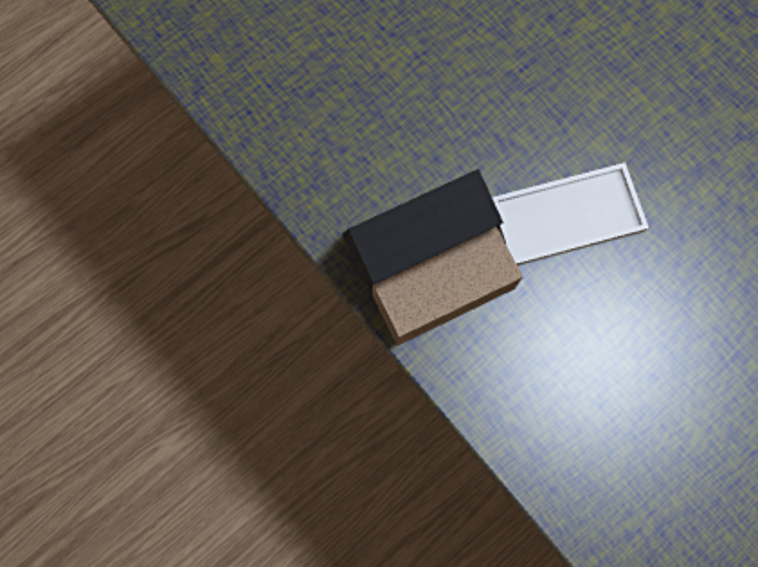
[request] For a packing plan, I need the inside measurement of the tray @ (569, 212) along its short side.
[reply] Approx. 5 centimeters.
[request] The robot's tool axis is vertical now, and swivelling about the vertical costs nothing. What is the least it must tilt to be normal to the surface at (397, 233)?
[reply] Approx. 14 deg.
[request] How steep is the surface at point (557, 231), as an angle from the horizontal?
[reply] Approx. 0 deg.
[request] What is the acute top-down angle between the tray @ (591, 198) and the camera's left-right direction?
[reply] Approx. 15 deg.
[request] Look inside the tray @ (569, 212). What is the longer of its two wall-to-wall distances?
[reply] Approx. 12 centimeters.
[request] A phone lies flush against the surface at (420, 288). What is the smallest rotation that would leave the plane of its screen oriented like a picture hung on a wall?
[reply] Approx. 90 deg.
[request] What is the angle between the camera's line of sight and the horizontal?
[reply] Approx. 78 deg.
